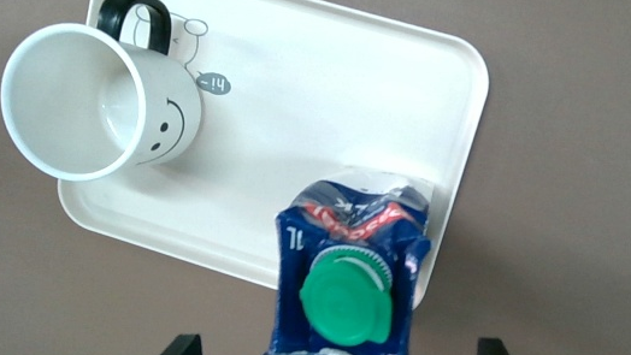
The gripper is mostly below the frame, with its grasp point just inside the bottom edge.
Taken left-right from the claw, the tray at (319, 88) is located 1 in to the left.
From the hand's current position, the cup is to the left.
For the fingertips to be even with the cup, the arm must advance 8 in.
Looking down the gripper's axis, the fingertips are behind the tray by 8 in.
